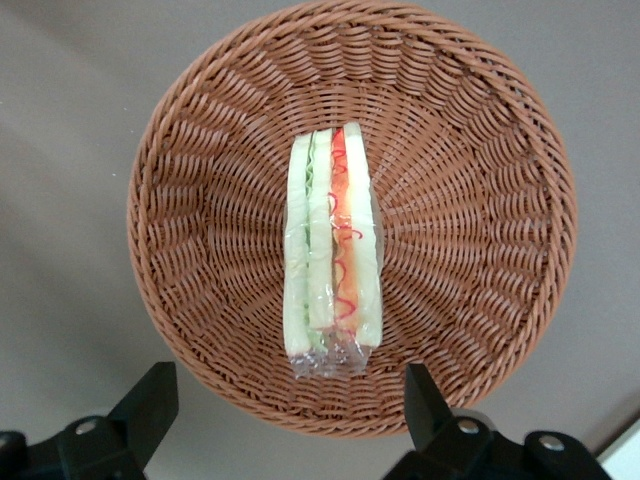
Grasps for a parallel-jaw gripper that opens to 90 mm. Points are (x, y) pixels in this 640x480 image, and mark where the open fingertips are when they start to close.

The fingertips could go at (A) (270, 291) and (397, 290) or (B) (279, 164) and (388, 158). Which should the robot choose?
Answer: A

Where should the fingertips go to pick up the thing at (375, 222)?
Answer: [[272, 250], [394, 241]]

